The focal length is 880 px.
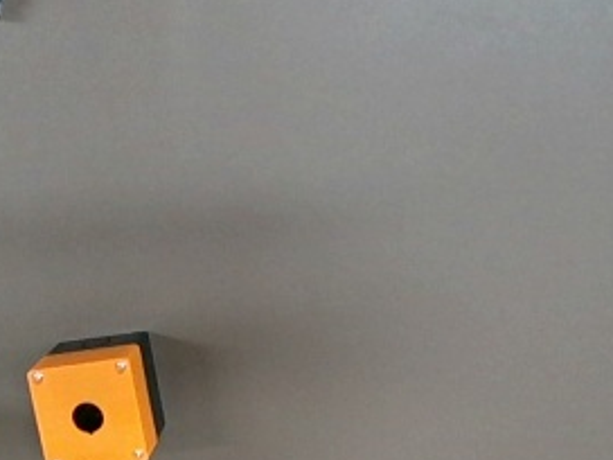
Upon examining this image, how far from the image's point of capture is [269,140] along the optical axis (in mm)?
628

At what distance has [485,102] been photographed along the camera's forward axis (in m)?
0.61

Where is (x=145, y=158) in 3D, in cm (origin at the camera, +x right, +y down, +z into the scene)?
(-11.6, -5.2, 63.5)

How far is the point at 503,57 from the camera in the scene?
1.994ft

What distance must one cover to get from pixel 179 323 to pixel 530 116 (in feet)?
0.98

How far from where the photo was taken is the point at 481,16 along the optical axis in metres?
0.60

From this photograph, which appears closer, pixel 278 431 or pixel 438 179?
pixel 438 179

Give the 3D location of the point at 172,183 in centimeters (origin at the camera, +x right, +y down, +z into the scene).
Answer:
(-9.7, -3.4, 63.7)

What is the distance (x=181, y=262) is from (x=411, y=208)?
173 millimetres

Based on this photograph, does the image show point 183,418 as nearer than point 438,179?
No

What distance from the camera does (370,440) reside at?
667 millimetres

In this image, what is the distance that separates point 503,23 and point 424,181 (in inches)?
4.88

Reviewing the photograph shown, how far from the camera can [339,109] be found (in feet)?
2.04

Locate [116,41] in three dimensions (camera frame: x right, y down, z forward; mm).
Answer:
(-135, -134, 620)

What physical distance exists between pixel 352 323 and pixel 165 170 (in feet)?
0.58

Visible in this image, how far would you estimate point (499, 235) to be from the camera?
632mm

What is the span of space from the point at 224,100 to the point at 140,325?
0.590 feet

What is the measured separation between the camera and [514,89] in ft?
2.01

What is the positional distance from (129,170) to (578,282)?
338mm

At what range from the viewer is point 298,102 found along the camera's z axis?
62.1 cm
